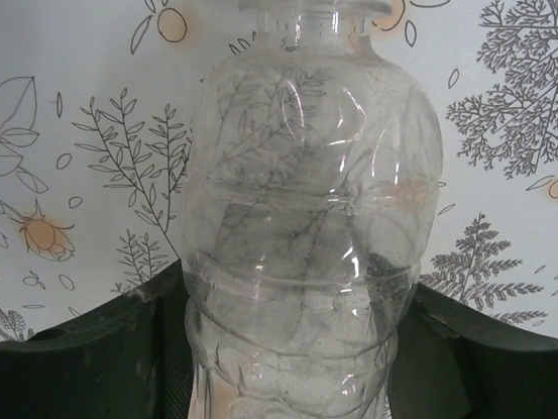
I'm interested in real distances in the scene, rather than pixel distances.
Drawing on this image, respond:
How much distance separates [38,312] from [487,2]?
196mm

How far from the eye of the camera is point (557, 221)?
146 mm

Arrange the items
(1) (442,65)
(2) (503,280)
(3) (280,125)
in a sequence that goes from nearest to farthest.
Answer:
(3) (280,125), (1) (442,65), (2) (503,280)

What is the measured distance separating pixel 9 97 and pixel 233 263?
0.283 feet

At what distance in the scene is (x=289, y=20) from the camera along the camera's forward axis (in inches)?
3.42

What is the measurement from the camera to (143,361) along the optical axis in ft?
0.270

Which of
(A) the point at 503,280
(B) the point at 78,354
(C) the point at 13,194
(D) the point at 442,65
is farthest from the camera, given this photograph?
(A) the point at 503,280

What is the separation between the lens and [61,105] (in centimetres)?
11.9

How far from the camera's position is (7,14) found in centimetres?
10.5

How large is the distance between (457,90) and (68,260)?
0.490 feet

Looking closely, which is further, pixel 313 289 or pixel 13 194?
pixel 13 194

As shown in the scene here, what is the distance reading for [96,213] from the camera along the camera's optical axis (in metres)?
0.140

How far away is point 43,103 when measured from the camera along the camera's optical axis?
0.118 meters

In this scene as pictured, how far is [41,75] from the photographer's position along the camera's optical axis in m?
0.113

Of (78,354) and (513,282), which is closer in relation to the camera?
(78,354)

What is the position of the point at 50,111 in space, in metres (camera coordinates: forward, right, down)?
(0.119, -0.069, -0.030)

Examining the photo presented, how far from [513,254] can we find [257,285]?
4.59 inches

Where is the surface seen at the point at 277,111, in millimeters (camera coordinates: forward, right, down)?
(87, 0, -21)

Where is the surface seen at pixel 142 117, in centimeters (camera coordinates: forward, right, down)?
(12.1, -4.2, -2.8)

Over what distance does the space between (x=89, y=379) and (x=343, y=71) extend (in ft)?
0.251

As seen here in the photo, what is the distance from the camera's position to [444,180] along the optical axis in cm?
13.6

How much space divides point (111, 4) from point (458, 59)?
97 mm
